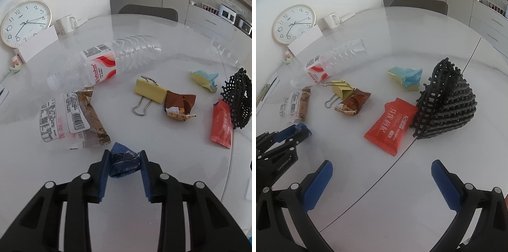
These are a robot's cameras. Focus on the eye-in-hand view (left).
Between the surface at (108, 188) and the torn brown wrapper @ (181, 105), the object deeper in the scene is the torn brown wrapper @ (181, 105).
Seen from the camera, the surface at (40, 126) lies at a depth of 12 centimetres.
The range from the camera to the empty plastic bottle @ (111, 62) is 17 centimetres.
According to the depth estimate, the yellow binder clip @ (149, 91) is 18 centimetres from the camera.
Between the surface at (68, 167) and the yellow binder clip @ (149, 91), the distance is 16 centimetres.
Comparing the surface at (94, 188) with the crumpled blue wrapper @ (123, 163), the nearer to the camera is the surface at (94, 188).
